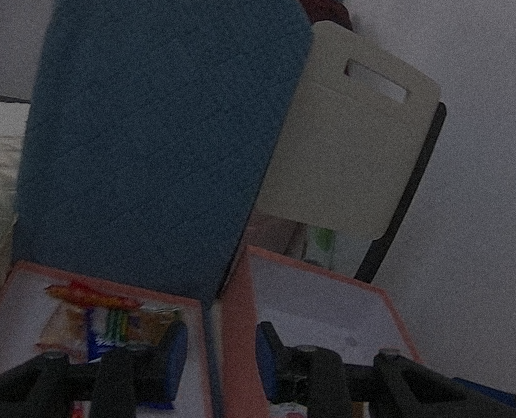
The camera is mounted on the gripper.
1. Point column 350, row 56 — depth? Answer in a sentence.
In camera coordinates, point column 350, row 56 has a depth of 57.8 centimetres.
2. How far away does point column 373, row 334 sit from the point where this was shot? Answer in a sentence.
In camera coordinates, point column 373, row 334 has a depth of 69.1 centimetres.
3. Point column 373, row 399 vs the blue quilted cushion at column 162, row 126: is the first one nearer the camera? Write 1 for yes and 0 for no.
1
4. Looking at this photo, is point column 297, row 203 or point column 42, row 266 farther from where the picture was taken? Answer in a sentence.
Of point column 297, row 203 and point column 42, row 266, the more distant from the viewpoint is point column 297, row 203.
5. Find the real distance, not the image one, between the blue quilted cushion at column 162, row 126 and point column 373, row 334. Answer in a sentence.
The Euclidean distance from the blue quilted cushion at column 162, row 126 to point column 373, row 334 measures 53.8 centimetres.
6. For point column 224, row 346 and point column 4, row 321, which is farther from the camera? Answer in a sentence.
Looking at point column 224, row 346 and point column 4, row 321, the one further back is point column 224, row 346.
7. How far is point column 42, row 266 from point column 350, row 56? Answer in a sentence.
Point column 42, row 266 and point column 350, row 56 sit about 60.6 centimetres from each other.
